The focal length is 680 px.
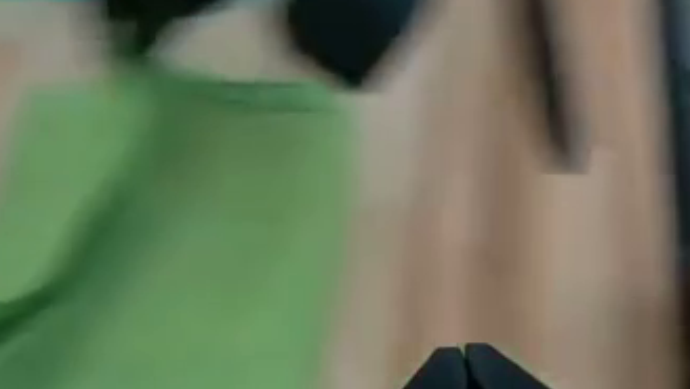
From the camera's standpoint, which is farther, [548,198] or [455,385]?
[548,198]

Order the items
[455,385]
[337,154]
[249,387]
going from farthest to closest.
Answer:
[337,154]
[249,387]
[455,385]

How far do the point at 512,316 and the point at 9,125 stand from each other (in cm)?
24.5

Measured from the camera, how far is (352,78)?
21.6 cm

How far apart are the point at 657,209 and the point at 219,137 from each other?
7.88 inches

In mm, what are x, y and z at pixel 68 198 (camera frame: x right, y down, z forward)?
(-120, 2, 306)

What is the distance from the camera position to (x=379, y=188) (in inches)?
12.01

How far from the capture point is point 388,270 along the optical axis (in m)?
0.283

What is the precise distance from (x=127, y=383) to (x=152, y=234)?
6.5 centimetres

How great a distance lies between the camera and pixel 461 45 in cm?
34.9

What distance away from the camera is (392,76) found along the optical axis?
13.36 inches

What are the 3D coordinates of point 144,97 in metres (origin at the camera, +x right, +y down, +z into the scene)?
(-0.095, -0.045, 0.337)

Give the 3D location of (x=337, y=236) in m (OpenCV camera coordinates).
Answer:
(-0.003, 0.018, 0.292)

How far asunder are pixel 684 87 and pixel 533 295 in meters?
0.141

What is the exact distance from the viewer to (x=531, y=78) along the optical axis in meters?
0.336

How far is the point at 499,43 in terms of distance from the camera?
13.73 inches

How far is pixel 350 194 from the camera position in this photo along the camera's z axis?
0.995 ft

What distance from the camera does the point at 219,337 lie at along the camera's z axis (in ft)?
0.885

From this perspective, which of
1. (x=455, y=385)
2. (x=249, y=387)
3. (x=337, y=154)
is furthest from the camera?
(x=337, y=154)

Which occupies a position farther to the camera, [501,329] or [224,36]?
[224,36]

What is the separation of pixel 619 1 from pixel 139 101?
0.825 ft

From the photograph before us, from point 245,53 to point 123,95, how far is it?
62 millimetres

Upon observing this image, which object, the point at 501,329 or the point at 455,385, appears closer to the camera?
the point at 455,385
